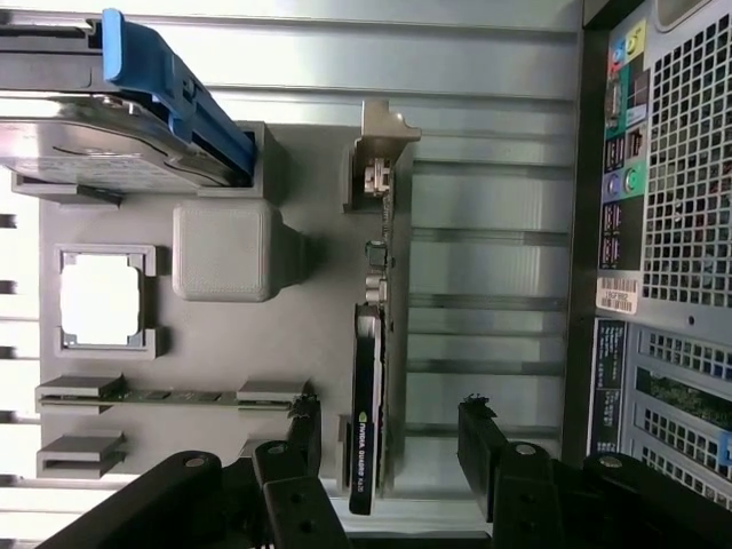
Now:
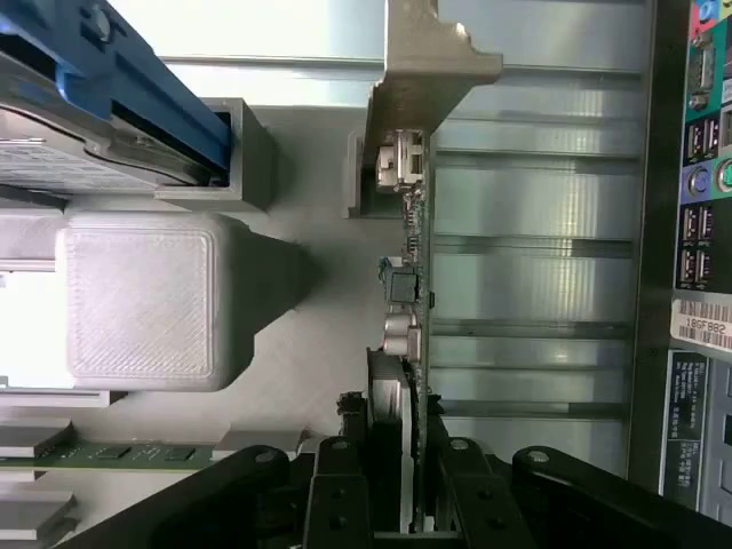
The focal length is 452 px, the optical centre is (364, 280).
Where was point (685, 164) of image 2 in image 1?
[605, 171]
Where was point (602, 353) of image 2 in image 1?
[545, 322]
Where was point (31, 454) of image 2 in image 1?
[96, 394]
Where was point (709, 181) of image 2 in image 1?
[620, 185]
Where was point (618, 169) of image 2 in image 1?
[556, 175]
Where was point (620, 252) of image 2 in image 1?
[558, 241]
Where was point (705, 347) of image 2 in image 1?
[616, 312]
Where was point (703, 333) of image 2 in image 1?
[615, 301]
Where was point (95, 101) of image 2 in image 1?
[185, 133]
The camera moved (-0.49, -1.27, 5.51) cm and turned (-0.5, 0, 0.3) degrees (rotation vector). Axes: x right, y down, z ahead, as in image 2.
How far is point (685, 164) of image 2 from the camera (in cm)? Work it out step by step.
In image 1: (605, 171)
Lens distortion: small
Without the rotation = (605, 171) rotated by (0.5, 0, -0.3) degrees = (605, 166)
Disparity in x = 605 − 685 = -80 px
Pixels from centre = 605 − 364 = 241 px
Depth = (focal length × move right − pixels from centre × move ahead) ÷ disparity = (452 × (-0.49) − 241 × 5.51) ÷ (-80) = (-221.48 − 1327.91) ÷ (-80) = -1549.39 ÷ (-80) = 19.4 cm
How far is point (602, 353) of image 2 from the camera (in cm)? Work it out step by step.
In image 1: (545, 322)
Lens distortion: small
Without the rotation = (545, 322) rotated by (0.5, 0, -0.3) degrees = (545, 317)
Disparity in x = 545 − 602 = -57 px
Pixels from centre = 545 − 364 = 181 px
Depth = (focal length × move right − pixels from centre × move ahead) ÷ disparity = (452 × (-0.49) − 181 × 5.51) ÷ (-57) = (-221.48 − 997.31) ÷ (-57) = -1218.79 ÷ (-57) = 21.4 cm
